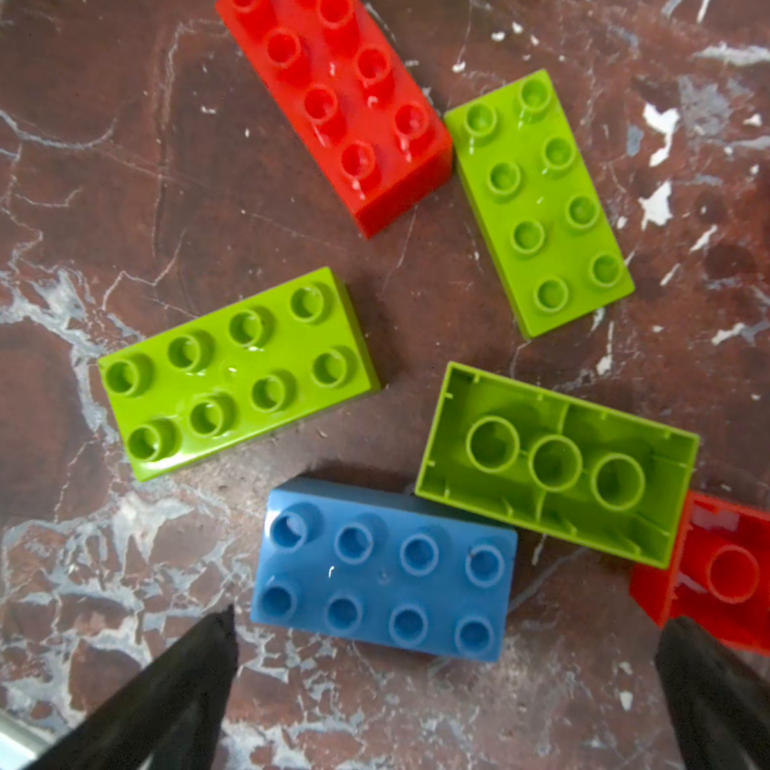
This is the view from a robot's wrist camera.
With a gradient filter shading the upper part of the frame, which of the blue brick located at [382, 568] or the green lego located at [258, 364] receives heavier shading?
the green lego
Reading the photo as a north-up map, which of the red lego located at [365, 121] or the green lego located at [258, 364] would you reach first when walking in from its northern edge?
the red lego
If I want a cropped picture showing the blue brick located at [382, 568] without the green lego located at [258, 364], should I cut from the right or left side?
left
To stop the green lego located at [258, 364] from being pushed sideways into the blue brick located at [382, 568], which side of the green lego located at [258, 364] should a stopper go on, left or right, as the camera sees it?
right
